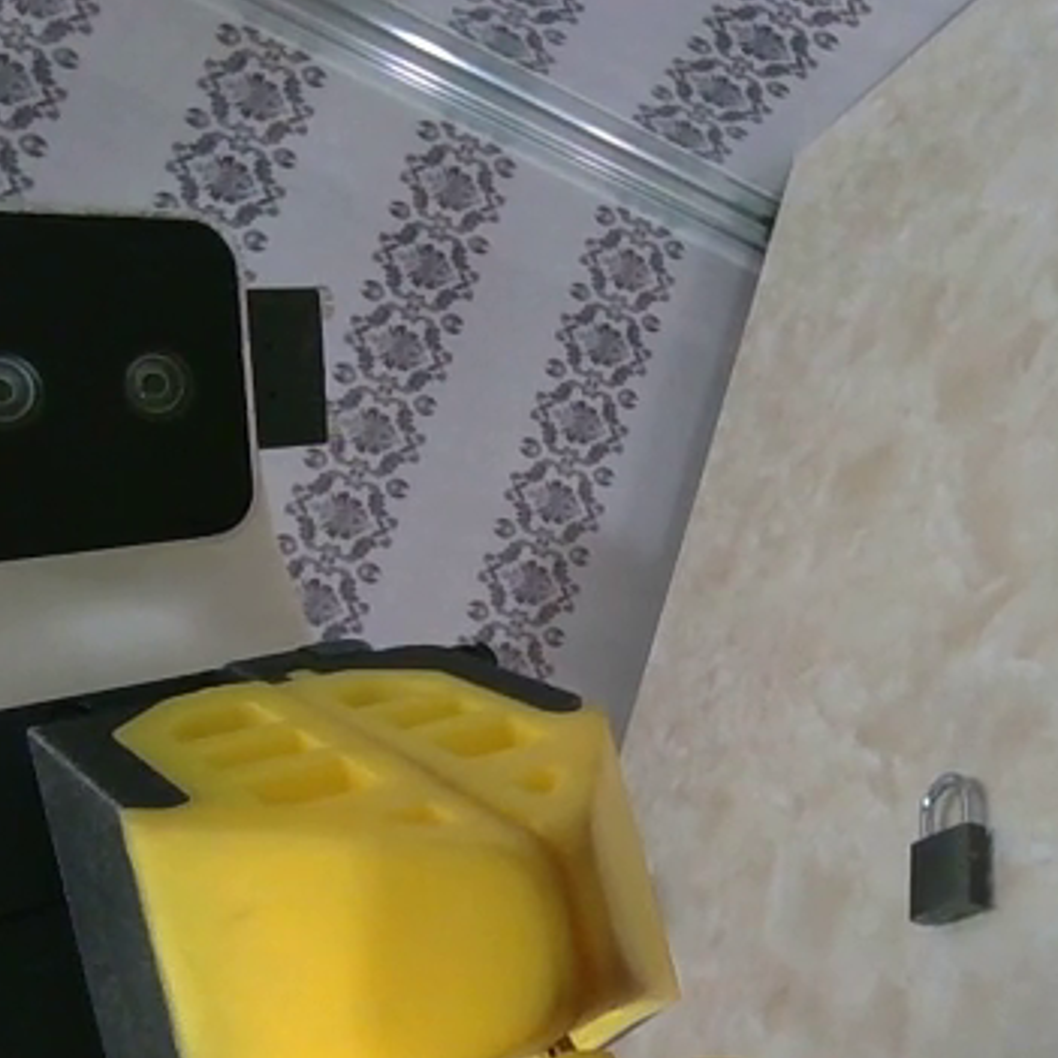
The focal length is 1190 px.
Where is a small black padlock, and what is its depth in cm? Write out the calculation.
Position in the image: (957, 842)
Endpoints: (914, 848), (990, 848)
Size in the image = 990 − 914 = 76 px
True size ≈ 2.7 cm
Distance = focal length × true size ÷ size in the image = 1190 × 2.7 ÷ 76 = 42.3 cm
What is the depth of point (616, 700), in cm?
84.3
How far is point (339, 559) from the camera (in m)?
0.78
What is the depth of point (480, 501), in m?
0.81
